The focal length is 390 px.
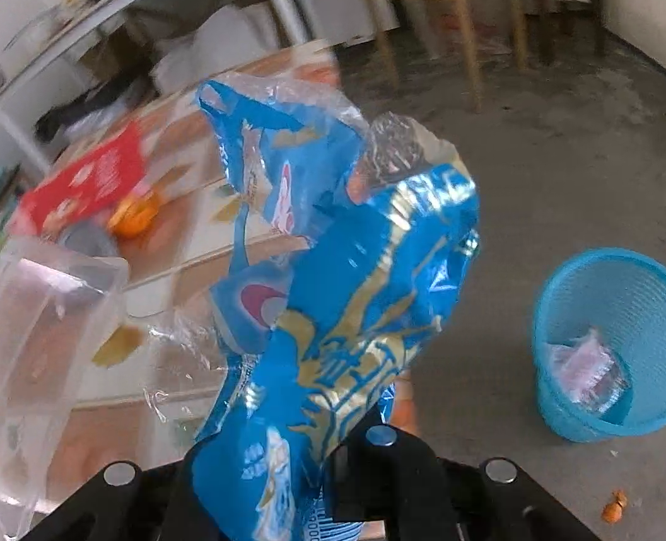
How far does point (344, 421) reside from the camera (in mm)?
77

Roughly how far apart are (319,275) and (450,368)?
25.53 inches

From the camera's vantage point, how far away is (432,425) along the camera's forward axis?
23.95 inches

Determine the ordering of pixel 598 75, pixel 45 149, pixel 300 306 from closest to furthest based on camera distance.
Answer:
pixel 300 306, pixel 598 75, pixel 45 149

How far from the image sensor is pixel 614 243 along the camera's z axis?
26.72 inches

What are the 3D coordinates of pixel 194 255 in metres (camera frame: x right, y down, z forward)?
(-0.105, -0.011, 0.284)

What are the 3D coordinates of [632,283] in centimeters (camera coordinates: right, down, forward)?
(43.0, 1.8, 43.5)

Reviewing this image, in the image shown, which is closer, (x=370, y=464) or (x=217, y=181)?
(x=370, y=464)

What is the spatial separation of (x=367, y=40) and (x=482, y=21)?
61.8cm

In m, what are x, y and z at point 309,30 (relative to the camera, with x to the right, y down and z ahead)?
(-0.084, -1.051, 1.472)

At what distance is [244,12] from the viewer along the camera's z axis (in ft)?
4.30

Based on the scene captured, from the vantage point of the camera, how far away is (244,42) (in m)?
1.36

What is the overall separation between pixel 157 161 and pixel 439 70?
1.23 metres

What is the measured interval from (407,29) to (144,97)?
1.24 metres

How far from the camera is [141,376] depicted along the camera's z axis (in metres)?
0.23

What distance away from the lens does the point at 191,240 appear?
11.76 inches

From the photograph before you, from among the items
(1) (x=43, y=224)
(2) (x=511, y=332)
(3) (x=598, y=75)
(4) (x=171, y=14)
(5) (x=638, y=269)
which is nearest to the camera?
(1) (x=43, y=224)

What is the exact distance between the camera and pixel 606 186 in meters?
0.77

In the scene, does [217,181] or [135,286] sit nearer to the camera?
[135,286]

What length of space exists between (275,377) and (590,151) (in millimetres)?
1103

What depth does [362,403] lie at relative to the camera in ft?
0.26

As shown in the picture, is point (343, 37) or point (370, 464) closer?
point (370, 464)

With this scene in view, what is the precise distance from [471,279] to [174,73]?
50.65 inches
